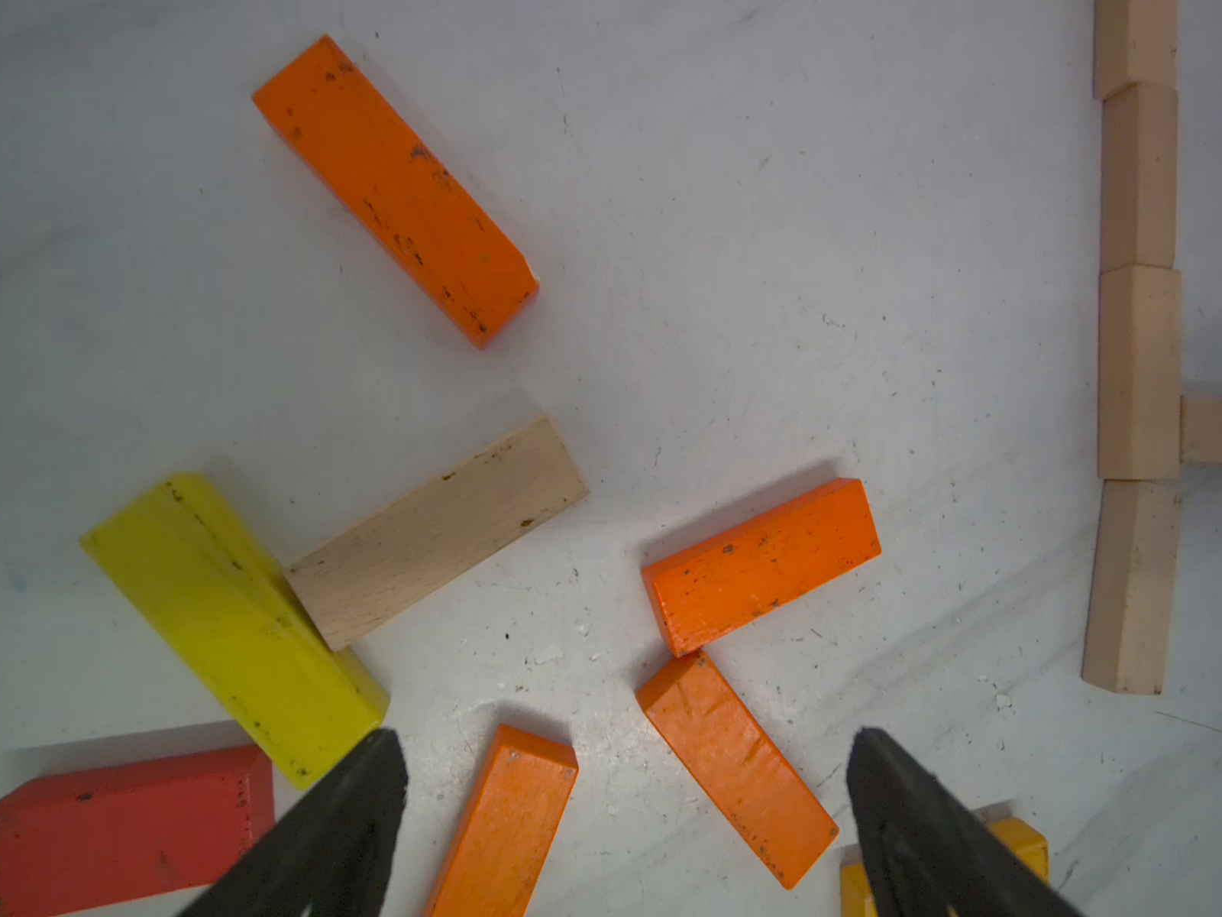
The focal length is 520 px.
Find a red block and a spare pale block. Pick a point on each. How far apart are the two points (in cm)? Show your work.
Red block: at (124, 825), depth: about 14.0 cm
Spare pale block: at (439, 532), depth: about 15.7 cm
Gap in the image plane: about 10.8 cm
Depth gap = 15.7 - 14.0 = 1.7 cm
Distance = sqrt(gap in the image plane^2 + depth gap^2) = sqrt(10.8^2 + 1.7^2) = 10.9 cm
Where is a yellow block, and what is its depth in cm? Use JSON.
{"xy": [227, 620], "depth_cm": 14.4}
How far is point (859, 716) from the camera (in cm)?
21.0
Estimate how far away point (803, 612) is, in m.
0.203
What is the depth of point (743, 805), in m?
0.184
